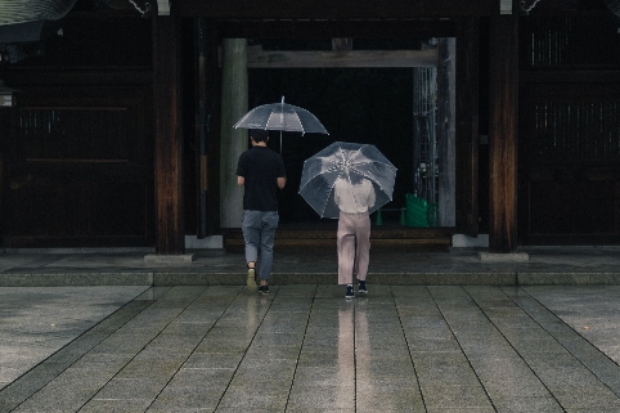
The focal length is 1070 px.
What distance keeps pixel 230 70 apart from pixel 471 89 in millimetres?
4115

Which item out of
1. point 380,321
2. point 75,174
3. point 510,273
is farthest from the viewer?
point 75,174

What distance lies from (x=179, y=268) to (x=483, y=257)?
4.11 metres

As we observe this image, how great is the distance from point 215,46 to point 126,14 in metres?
1.50

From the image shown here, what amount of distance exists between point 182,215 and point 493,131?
14.7 ft

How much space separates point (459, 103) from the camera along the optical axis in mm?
16606

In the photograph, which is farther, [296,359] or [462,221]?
[462,221]

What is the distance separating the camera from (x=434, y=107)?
62.4 feet

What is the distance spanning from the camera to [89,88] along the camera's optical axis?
1601 cm

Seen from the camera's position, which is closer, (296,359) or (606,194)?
(296,359)

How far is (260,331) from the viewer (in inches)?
413

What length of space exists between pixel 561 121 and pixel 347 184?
5327mm

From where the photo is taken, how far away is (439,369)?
28.8 feet

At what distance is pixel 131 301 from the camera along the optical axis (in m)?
12.6

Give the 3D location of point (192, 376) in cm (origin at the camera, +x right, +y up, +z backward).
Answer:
(-93, -134, -861)

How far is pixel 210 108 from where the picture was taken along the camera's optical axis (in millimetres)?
16328

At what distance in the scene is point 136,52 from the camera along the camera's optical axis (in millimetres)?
16011

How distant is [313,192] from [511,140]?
374 cm

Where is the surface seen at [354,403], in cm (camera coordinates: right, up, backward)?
(32, -139, -769)

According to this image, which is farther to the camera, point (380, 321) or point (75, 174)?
point (75, 174)

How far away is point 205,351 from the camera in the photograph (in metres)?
9.57

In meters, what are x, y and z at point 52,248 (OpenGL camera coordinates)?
(-3.92, -0.64, -16.43)

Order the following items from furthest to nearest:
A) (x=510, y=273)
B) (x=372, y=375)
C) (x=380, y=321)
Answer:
(x=510, y=273), (x=380, y=321), (x=372, y=375)
